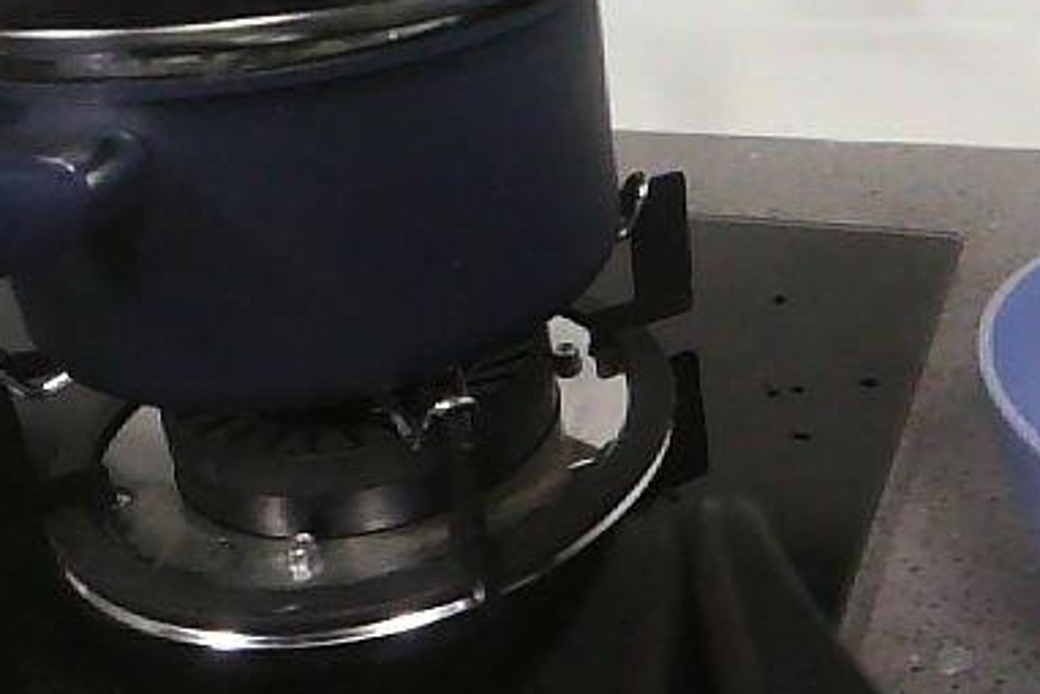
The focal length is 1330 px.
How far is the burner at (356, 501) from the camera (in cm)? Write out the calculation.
Real size: about 16.2 cm
Edge pixels: (61, 565), (668, 435)
Size in the image = sqrt((668 - 61)^2 + (565 - 435)^2) = 621 px
Depth = focal length * real size / size in the image = 1330 * 16.2 / 621 = 34.7 cm
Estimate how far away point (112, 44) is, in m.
0.265
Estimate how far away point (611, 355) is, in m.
0.425
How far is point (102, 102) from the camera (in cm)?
27.1
